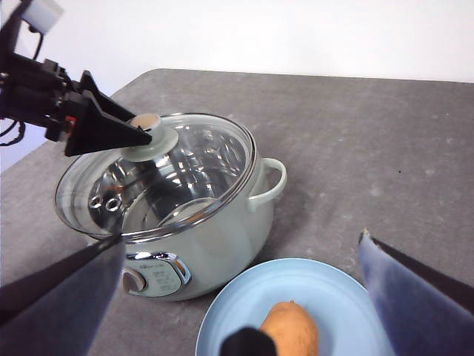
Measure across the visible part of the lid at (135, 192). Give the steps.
True size ≈ 22.6 cm
Edges: (78, 230), (238, 125)
Size in pixels = √((238 - 78)² + (230 - 125)²) = 191 px
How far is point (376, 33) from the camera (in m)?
0.68
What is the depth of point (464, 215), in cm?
43.4
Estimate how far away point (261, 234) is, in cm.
41.7
